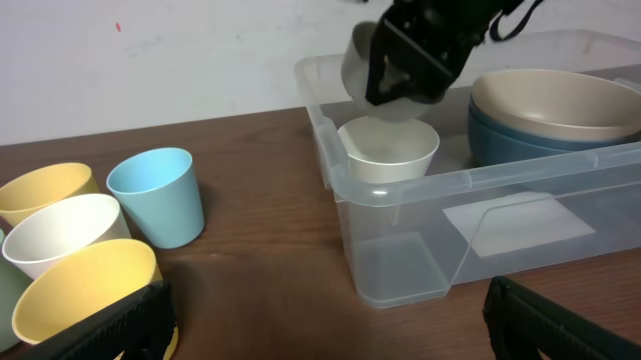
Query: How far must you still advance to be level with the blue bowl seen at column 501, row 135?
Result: Roughly 25.0 cm
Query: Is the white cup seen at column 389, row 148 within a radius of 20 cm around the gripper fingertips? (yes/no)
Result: No
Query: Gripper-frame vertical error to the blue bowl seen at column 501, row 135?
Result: 3.3 cm down
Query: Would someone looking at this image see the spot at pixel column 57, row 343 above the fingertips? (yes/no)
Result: No
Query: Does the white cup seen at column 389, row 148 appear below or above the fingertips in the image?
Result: Above
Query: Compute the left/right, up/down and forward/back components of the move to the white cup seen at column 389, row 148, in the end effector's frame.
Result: 8.8 cm right; 7.9 cm down; 33.5 cm forward
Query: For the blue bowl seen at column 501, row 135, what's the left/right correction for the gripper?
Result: 18.4 cm right
